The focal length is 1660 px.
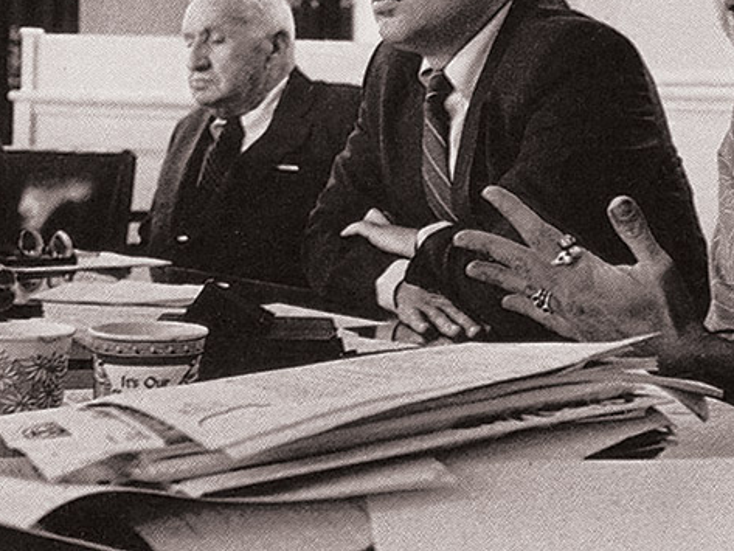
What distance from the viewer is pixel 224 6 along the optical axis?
3.64m

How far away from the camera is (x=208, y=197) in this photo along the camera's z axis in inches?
136

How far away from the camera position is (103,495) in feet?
2.37

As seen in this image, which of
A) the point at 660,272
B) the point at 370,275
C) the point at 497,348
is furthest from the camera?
the point at 370,275

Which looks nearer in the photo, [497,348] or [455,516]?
[455,516]

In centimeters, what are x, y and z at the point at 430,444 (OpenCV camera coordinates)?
(3, 8, 76)

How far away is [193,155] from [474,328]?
6.43 feet

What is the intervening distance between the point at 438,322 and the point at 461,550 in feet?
3.68

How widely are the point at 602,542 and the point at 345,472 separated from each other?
0.12m

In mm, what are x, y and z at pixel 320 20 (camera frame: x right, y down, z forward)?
(-154, -845, 5529)

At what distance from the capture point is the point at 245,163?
134 inches

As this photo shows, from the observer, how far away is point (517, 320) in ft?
6.69

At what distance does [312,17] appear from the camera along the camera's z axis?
553 cm

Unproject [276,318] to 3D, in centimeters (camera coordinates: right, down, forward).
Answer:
(-9, 4, 166)

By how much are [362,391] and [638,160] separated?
5.32 feet

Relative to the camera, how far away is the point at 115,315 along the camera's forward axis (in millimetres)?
1685

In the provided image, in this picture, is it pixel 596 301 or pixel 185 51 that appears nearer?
pixel 596 301

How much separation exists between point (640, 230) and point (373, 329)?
411mm

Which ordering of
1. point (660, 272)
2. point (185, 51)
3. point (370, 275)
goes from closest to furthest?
point (660, 272) < point (370, 275) < point (185, 51)

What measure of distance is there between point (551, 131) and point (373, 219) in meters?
0.31

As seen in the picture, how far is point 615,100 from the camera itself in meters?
2.33

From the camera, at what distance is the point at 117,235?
11.0ft

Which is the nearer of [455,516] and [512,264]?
[455,516]
